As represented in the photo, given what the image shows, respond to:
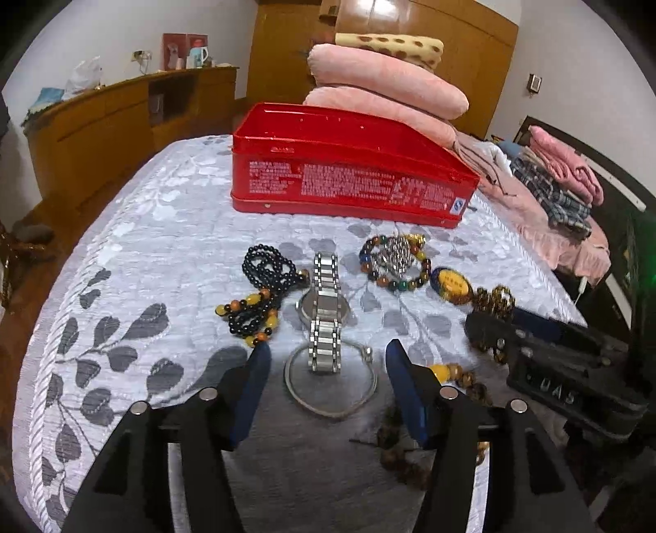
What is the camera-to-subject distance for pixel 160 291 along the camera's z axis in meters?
0.135

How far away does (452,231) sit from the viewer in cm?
25.3

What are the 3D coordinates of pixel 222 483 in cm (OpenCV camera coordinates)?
(-2.4, 4.7, 4.0)

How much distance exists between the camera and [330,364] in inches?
4.70

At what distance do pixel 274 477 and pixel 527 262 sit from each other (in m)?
0.347

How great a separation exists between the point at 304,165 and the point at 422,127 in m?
0.892

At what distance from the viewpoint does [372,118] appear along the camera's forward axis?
348 millimetres

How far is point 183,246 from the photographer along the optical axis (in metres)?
0.165

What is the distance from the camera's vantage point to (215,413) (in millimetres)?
64

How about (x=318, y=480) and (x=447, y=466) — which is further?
(x=318, y=480)

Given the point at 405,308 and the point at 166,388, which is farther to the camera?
the point at 405,308

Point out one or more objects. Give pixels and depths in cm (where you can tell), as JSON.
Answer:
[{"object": "red tin", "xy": [349, 181], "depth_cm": 20.0}, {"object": "thin silver bangle", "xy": [330, 386]}, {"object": "bed", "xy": [164, 230], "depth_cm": 17.4}, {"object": "steel watch", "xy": [326, 304], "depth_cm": 14.2}]

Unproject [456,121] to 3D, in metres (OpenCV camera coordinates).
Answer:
(1.714, -2.098, 2.551)

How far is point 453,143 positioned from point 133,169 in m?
1.827

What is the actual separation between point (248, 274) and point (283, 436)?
0.319 feet

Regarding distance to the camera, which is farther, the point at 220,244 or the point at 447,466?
the point at 220,244

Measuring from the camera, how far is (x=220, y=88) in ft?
5.749

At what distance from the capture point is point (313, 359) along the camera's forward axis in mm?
121
